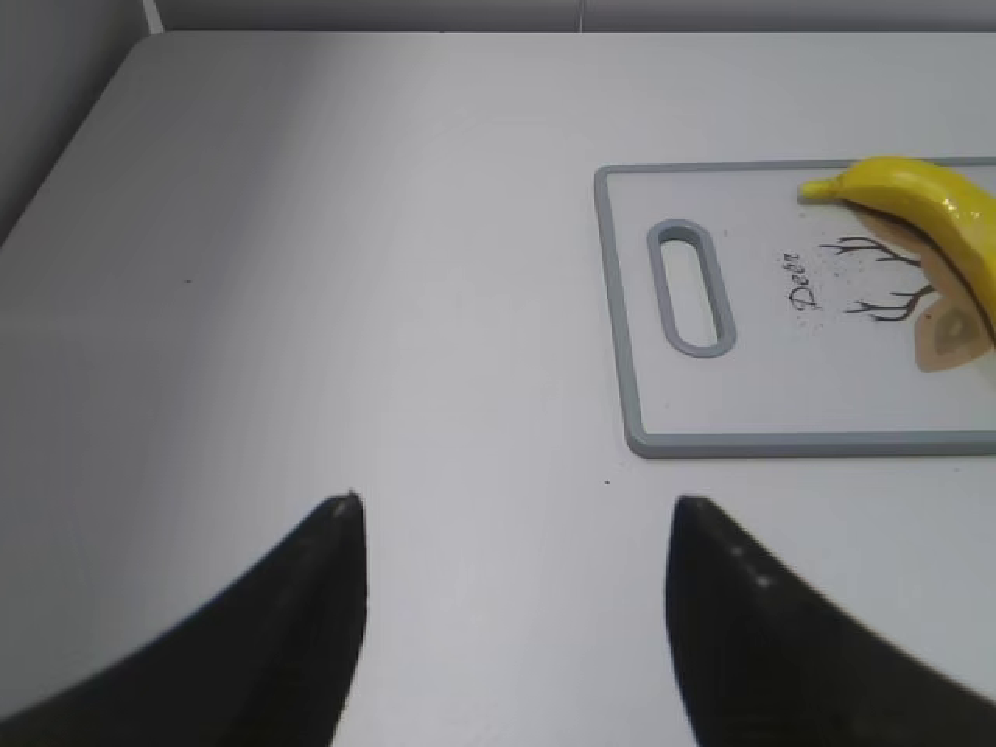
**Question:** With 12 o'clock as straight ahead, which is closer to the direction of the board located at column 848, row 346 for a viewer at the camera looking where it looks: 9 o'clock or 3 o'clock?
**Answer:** 3 o'clock

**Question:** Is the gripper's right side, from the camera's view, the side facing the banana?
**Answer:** yes

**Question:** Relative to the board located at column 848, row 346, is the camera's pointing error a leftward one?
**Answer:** yes

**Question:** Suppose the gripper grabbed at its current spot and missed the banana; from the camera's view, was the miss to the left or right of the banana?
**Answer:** left

